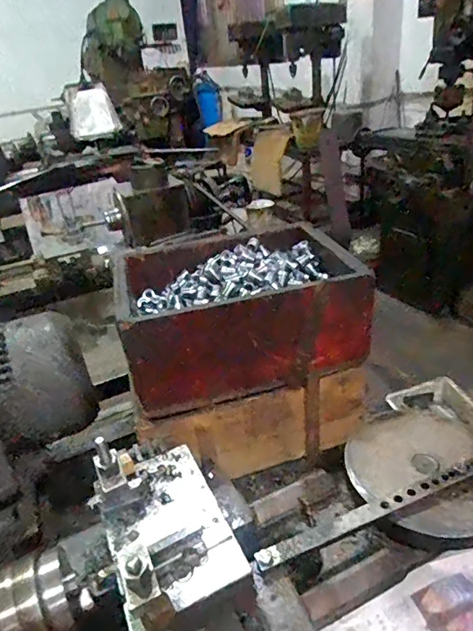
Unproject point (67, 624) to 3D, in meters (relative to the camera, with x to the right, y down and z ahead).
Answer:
(-0.134, 0.246, 0.367)

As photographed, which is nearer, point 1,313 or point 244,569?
point 244,569

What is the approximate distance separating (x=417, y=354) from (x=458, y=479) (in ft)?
4.83

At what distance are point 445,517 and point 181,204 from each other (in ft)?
3.65

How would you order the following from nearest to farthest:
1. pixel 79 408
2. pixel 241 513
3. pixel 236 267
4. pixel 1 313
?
pixel 241 513 → pixel 79 408 → pixel 236 267 → pixel 1 313

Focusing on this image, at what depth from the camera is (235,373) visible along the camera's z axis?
654mm

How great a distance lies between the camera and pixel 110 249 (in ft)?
4.63

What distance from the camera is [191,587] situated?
409 mm

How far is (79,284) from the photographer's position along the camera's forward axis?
125.8 centimetres

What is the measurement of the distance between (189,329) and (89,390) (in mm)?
196

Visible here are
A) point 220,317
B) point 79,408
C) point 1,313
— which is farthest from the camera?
point 1,313

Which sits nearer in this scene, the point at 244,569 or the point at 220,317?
the point at 244,569

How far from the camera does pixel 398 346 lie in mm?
1910

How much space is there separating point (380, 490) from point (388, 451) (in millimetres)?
65

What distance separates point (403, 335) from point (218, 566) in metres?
1.70

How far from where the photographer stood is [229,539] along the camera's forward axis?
444 mm

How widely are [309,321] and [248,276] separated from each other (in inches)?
4.82

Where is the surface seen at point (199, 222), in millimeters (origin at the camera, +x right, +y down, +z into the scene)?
(-114, -284, 1409)

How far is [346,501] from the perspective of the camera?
56.9cm

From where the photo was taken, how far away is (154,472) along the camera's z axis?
0.52m

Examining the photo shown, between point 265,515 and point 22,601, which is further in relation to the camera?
point 265,515

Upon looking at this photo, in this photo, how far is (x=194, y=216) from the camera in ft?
4.58

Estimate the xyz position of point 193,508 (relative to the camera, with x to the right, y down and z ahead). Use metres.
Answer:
(-0.045, 0.200, 0.480)
